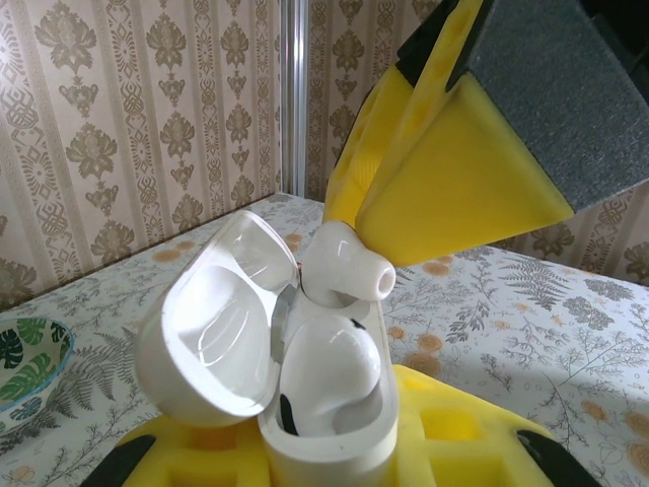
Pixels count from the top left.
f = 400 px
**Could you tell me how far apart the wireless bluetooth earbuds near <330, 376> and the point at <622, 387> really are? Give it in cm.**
47.3

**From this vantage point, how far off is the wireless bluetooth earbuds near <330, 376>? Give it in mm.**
56

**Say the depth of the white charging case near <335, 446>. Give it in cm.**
5.2

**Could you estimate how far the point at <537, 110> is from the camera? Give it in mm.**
73

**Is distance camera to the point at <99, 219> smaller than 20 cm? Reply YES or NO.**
NO

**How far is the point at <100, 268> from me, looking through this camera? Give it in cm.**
57.5

